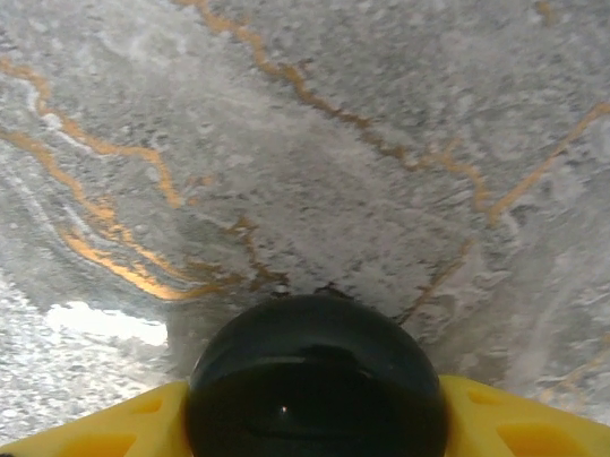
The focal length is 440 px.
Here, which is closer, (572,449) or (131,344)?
(572,449)

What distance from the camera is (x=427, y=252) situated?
3.31 inches

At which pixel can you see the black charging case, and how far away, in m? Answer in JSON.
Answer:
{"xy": [317, 399], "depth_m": 0.074}

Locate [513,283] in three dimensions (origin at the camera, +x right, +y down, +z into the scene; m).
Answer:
(0.040, 0.011, 0.085)

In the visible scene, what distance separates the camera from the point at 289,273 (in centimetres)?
8.8

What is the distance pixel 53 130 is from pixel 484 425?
0.298ft

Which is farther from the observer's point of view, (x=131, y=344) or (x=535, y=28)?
(x=131, y=344)

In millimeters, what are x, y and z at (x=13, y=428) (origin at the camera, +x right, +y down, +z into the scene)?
(-71, 49, 107)

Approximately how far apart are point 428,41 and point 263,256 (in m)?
0.048

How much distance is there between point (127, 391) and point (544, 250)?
0.308 ft

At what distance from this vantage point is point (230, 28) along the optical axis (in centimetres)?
7.4

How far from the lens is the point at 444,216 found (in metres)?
0.082

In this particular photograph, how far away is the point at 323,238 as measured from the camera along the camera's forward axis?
0.278ft

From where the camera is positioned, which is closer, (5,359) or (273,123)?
(273,123)

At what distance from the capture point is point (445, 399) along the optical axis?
0.262ft

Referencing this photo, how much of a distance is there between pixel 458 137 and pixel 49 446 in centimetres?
8.3

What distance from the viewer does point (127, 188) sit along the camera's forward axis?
8.5 centimetres

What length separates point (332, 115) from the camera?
0.078 meters
